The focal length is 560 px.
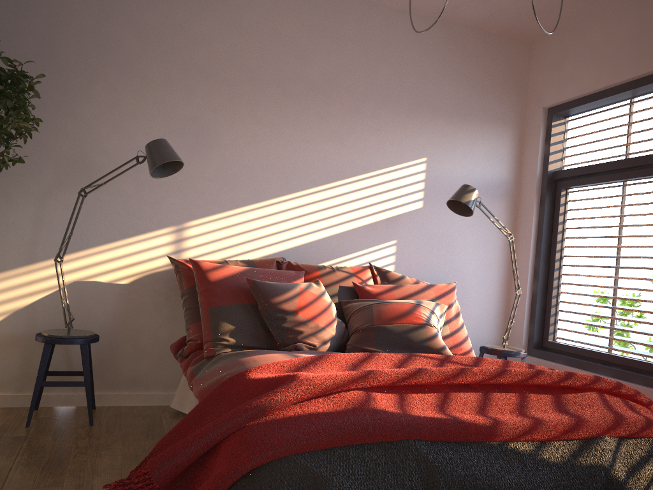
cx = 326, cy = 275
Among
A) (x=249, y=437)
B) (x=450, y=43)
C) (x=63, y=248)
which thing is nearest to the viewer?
(x=249, y=437)

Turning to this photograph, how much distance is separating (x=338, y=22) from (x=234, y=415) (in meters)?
3.15

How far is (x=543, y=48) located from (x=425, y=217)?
165 centimetres

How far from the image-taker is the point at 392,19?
413 centimetres

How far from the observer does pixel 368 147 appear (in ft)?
13.5

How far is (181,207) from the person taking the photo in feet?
12.1

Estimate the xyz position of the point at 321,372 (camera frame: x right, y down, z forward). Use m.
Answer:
(-0.02, 0.38, 2.22)

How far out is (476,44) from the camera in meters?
4.38

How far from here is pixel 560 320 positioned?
14.1 ft

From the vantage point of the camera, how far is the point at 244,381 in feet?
7.14

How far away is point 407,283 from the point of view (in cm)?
390

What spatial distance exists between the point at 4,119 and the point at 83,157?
0.85 m

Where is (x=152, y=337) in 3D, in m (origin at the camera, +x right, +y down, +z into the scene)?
(-1.13, 0.40, 3.66)

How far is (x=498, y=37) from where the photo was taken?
4.45 m

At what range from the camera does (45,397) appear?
3.45 metres

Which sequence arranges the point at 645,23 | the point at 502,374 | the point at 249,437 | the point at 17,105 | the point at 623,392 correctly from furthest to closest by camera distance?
1. the point at 645,23
2. the point at 17,105
3. the point at 623,392
4. the point at 502,374
5. the point at 249,437

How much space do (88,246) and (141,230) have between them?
33 centimetres

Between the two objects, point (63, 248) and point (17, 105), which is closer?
point (17, 105)

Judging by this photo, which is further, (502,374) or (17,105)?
(17,105)

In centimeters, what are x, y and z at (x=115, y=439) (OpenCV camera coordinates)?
(-111, 86, 296)

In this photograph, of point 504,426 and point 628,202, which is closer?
point 504,426

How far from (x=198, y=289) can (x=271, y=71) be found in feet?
5.40

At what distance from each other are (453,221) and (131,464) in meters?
2.89
